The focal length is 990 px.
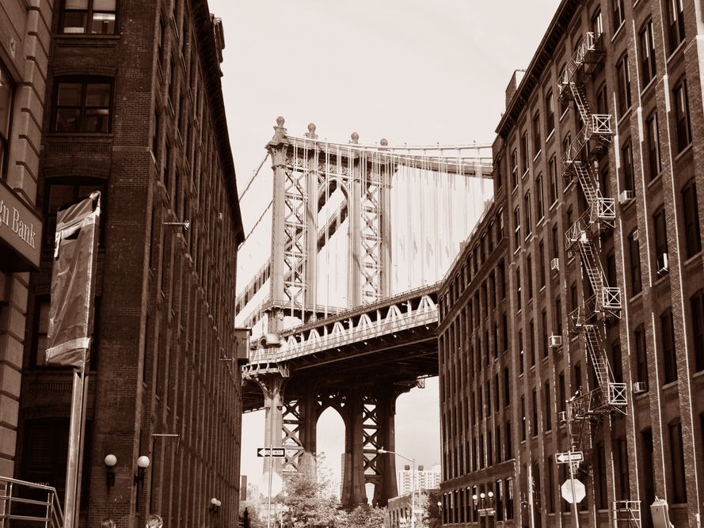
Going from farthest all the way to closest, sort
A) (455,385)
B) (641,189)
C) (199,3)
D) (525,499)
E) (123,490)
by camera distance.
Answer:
(455,385) → (525,499) → (199,3) → (641,189) → (123,490)

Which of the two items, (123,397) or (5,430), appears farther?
(123,397)

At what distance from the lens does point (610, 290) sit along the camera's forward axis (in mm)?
40072

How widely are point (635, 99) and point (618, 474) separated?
14958 millimetres

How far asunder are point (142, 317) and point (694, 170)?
18190mm

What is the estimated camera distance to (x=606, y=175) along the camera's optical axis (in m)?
42.8

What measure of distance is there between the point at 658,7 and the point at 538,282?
20.3 metres

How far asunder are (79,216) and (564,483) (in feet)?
111

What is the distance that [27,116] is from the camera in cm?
1837

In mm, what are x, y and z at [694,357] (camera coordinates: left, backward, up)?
(-11072, -32029, -3018)

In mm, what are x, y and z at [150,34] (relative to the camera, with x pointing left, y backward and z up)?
(6464, -31754, 7380)

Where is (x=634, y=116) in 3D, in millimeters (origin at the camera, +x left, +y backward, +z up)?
(-10847, -38044, 5652)

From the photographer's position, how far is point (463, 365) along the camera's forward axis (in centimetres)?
7612

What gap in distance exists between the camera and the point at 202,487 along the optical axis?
52.4m

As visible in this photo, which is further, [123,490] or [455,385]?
[455,385]

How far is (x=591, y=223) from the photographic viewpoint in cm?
4210

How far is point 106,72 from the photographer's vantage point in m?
31.2

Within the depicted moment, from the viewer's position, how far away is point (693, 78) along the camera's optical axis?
32358 mm

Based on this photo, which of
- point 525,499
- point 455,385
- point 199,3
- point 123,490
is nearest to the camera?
point 123,490

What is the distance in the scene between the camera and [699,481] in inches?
1227

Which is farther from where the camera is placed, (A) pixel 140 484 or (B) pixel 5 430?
(A) pixel 140 484

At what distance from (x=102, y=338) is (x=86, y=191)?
183 inches

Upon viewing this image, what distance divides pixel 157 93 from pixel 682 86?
58.3 ft
